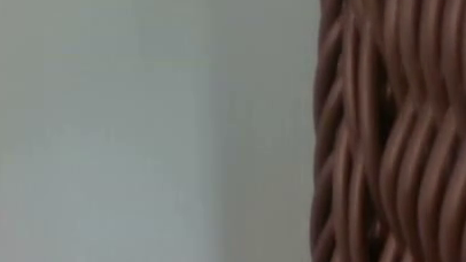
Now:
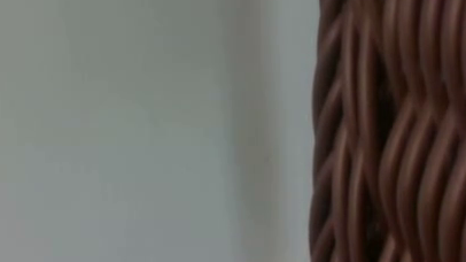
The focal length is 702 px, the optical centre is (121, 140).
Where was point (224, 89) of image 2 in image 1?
[123, 126]
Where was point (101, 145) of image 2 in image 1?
out of view
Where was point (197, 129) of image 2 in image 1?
[89, 184]
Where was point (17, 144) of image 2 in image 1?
out of view
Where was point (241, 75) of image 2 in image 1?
[146, 106]
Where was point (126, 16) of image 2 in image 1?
out of view
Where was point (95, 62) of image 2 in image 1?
out of view
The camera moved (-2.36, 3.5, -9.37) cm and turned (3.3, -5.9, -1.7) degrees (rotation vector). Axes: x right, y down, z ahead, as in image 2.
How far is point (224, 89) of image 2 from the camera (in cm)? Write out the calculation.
Match in image 1: (123, 126)
Lens distortion: small
Without the rotation = (123, 126) rotated by (-3.3, 5.9, 1.7) degrees = (195, 168)
Parallax in y = 168 - 89 = 79 px
Pixels from centre = 168 - 140 = 28 px
Depth = (focal length * move down - pixels from centre * move ahead) / parallax = (702 * 3.5 - 28 * (-9.37)) / 79 = (2457 - (-262.36)) / 79 = 2719.36 / 79 = 34.4 cm
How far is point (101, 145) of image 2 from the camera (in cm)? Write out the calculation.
Match in image 1: out of view, so can't triangulate
Depth by eye ~ 32.1 cm
